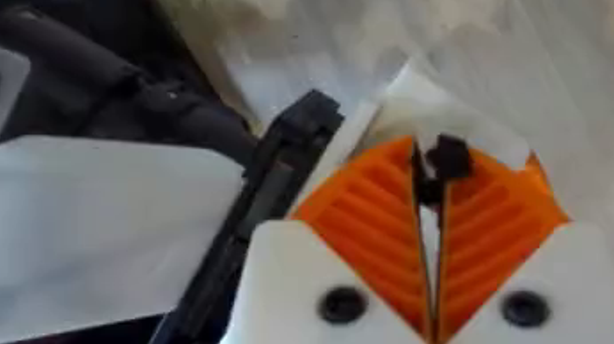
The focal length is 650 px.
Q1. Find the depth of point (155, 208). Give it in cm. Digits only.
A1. 20

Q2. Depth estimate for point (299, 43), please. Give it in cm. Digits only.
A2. 41

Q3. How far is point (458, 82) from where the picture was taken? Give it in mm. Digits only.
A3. 386

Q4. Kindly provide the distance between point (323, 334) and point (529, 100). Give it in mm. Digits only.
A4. 297

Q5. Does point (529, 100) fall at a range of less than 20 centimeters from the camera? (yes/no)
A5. no

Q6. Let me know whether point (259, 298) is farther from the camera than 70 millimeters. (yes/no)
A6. yes

